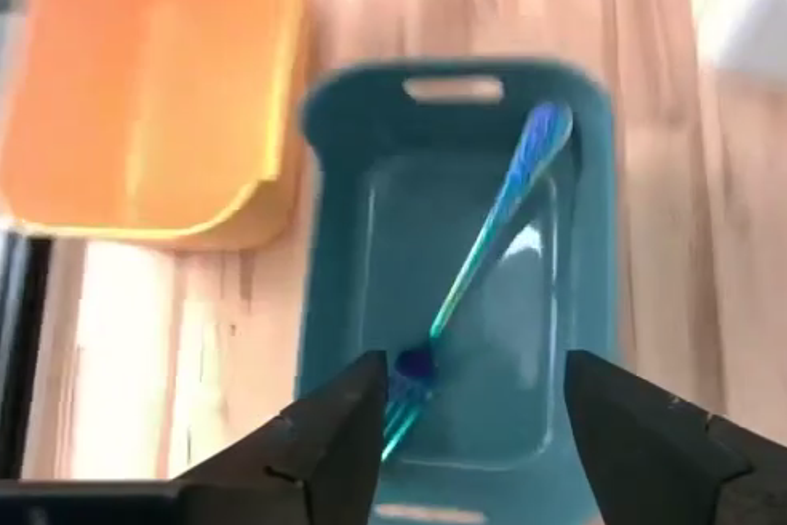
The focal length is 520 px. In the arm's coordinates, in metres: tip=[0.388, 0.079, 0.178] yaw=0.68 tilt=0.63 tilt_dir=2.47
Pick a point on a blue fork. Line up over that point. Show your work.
Blue fork: pixel (471, 272)
Going straight down, the gripper lands at: (508, 404)
Error right in the image ≈ -0.018 m
Error up in the image ≈ 0.073 m
Image right, in the arm's axes = (cos(yaw), sin(yaw)) = (cos(0.68), sin(0.68)) = (0.778, 0.629)
Image up, in the arm's axes = (-sin(yaw), cos(yaw)) = (-0.629, 0.778)
Move = error right × image right + error up × image up = -0.018 × (0.778, 0.629) + 0.073 × (-0.629, 0.778) = (-0.060, 0.045) m
Target = tip + move = (0.388, 0.079) + (-0.060, 0.045) = (0.328, 0.124) m
Length of the move = √((-0.060)² + 0.045²) = 0.075 m
Lined up before moving (within 0.02 m)? 0.075 ≥ 0.02, so no
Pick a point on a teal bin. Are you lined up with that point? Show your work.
Teal bin: pixel (339, 312)
Going straight down, the gripper lands at: (508, 404)
Error right in the image ≈ -0.090 m
Error up in the image ≈ 0.050 m
Image right, in the arm's axes = (cos(yaw), sin(yaw)) = (cos(0.68), sin(0.68)) = (0.778, 0.629)
Image up, in the arm's axes = (-sin(yaw), cos(yaw)) = (-0.629, 0.778)
Move = error right × image right + error up × image up = -0.090 × (0.778, 0.629) + 0.050 × (-0.629, 0.778) = (-0.101, -0.018) m
Target = tip + move = (0.388, 0.079) + (-0.101, -0.018) = (0.287, 0.061) m
Length of the move = √((-0.101)² + (-0.018)²) = 0.103 m
Lined up (within 0.02 m)? 0.103 ≥ 0.02, so no
